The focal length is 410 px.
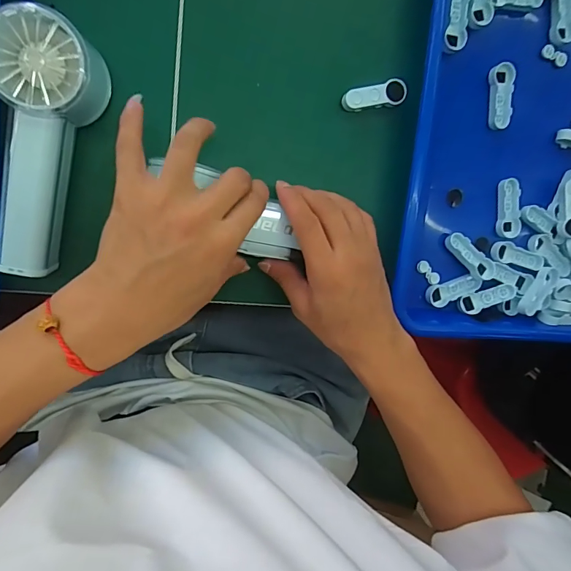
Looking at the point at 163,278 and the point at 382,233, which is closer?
the point at 163,278

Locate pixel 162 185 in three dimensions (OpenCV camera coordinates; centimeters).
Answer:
(-6.9, -5.7, 23.2)

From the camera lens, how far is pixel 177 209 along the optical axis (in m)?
0.232

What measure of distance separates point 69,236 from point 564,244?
407 mm

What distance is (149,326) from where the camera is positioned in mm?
235

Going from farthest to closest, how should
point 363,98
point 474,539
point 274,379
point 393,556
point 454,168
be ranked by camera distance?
point 274,379 → point 454,168 → point 363,98 → point 474,539 → point 393,556

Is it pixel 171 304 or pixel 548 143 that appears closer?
pixel 171 304

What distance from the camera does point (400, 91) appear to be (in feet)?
1.048

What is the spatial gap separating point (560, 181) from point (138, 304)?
1.208ft

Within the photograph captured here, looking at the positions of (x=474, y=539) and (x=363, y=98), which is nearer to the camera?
(x=474, y=539)

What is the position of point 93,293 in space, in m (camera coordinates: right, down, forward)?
(-0.104, 0.004, 0.224)

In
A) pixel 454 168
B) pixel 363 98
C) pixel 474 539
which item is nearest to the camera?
pixel 474 539

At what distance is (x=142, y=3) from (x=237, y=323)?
29.2cm

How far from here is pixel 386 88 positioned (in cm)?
31.8

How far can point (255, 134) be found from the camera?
35.0 cm

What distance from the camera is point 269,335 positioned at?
0.426 m

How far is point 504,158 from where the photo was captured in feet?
1.156

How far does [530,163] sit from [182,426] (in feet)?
1.175

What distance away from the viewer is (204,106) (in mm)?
334

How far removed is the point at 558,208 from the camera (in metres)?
0.363

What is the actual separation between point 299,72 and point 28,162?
0.216 m

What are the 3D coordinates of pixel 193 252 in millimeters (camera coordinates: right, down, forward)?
(-52, -19, 234)

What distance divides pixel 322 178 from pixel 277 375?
0.642ft
